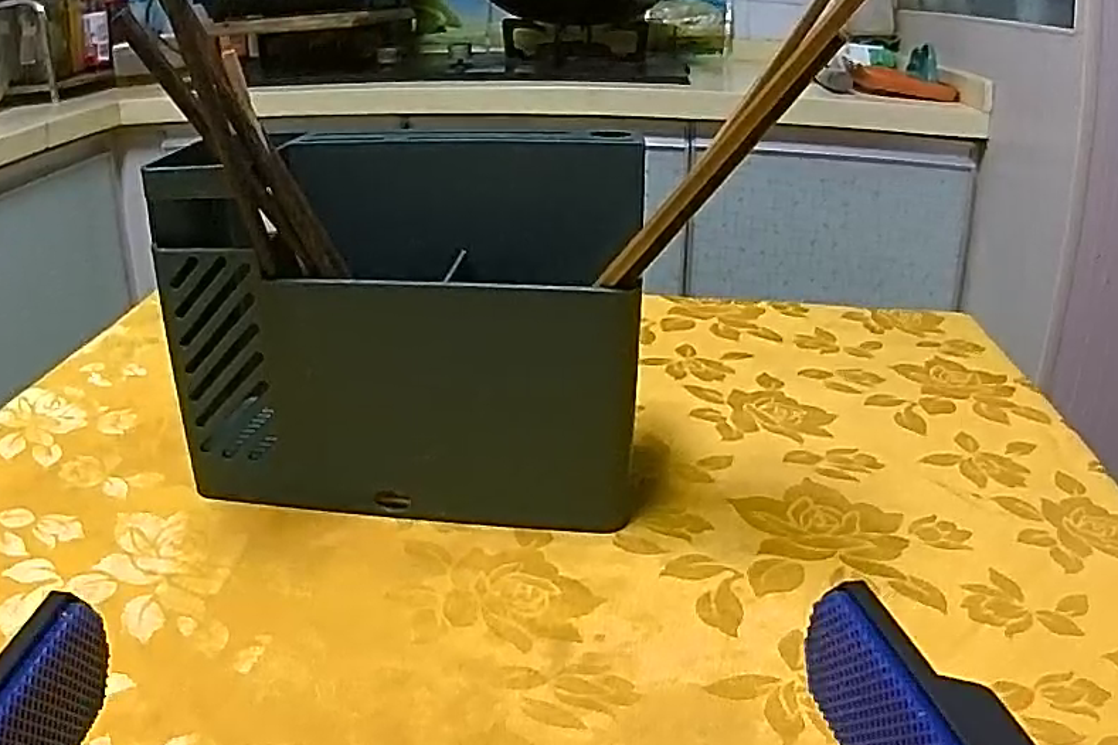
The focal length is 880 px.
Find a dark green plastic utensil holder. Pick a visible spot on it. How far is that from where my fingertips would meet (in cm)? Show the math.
Where the fingertips would meet: at (462, 600), depth ≈ 12.9 cm
Dark green plastic utensil holder: at (459, 378), depth ≈ 35.9 cm
Ahead = object depth - fingertip depth = 35.9 - 12.9 = 23.0 cm
Right of the fingertips ≈ 0.1 cm
Down from the fingertips ≈ -2.9 cm
Total distance = sqrt(ahead^2 + right^2 + down^2) = sqrt(23.0^2 + 0.1^2 + (-2.9)^2) = 23.2 cm
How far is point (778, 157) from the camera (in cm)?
101.3
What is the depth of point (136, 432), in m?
0.48
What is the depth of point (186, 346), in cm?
38.1
